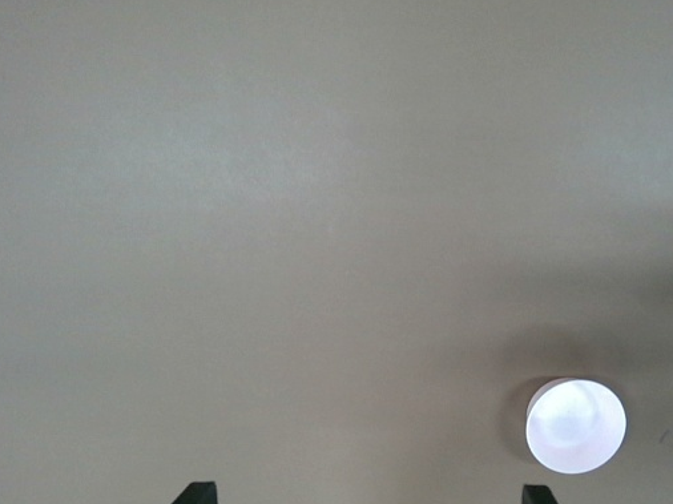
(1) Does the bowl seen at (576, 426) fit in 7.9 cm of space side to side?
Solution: No.
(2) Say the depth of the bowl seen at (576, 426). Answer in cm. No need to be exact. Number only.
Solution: 65
